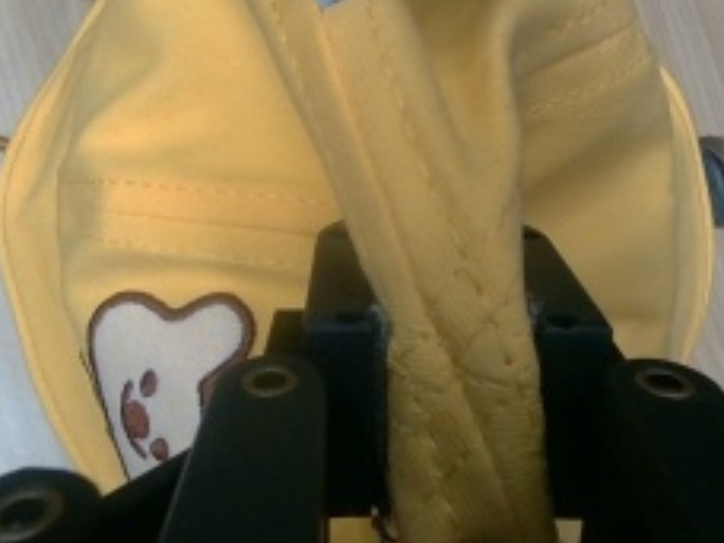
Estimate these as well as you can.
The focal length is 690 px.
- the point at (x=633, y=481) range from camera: 66 mm.
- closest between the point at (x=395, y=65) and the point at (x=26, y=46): The point at (x=395, y=65).
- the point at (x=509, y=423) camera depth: 80 mm.
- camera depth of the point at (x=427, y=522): 82 mm.
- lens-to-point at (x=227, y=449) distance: 63 mm.
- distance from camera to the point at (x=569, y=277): 91 mm.
